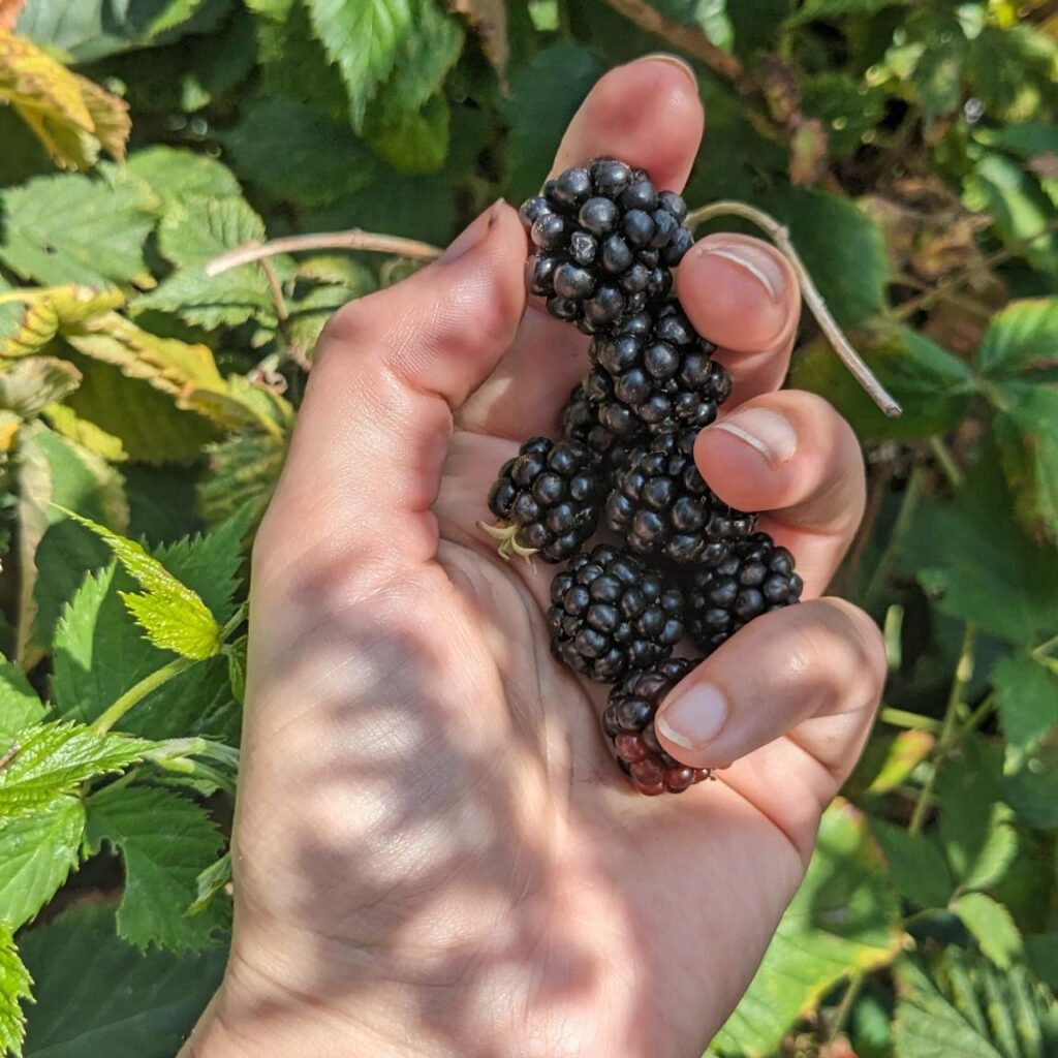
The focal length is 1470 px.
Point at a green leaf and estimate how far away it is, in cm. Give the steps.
Pixel: (157, 863)
Opposite edges: (133, 786), (182, 952)
Span in the image = √((182 - 133)² + (952 - 786)²) = 173 px
Actual span ≈ 2.5 cm
Depth = focal length · actual span / span in the image = 1470 · 2.5 / 173 = 21.2 cm
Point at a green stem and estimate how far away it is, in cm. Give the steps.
Pixel: (948, 727)
Opposite edges: (914, 835), (971, 621)
Span in the image = √((971 - 914)² + (835 - 621)²) = 221 px
Actual span ≈ 4.7 cm
Depth = focal length · actual span / span in the image = 1470 · 4.7 / 221 = 31.3 cm
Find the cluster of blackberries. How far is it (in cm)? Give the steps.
Pixel: (628, 466)
Opposite edges: (597, 159), (665, 788)
Span in the image = √((665 - 597)² + (788 - 159)²) = 633 px
Actual span ≈ 9.4 cm
Depth = focal length · actual span / span in the image = 1470 · 9.4 / 633 = 21.8 cm
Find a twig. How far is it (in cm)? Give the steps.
Pixel: (323, 243)
Opposite edges: (208, 263), (436, 247)
Span in the image = √((436 - 208)² + (263 - 247)²) = 229 px
Actual span ≈ 3.5 cm
Depth = focal length · actual span / span in the image = 1470 · 3.5 / 229 = 22.5 cm
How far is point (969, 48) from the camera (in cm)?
28.8
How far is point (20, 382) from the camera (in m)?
0.252
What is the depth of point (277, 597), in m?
0.212
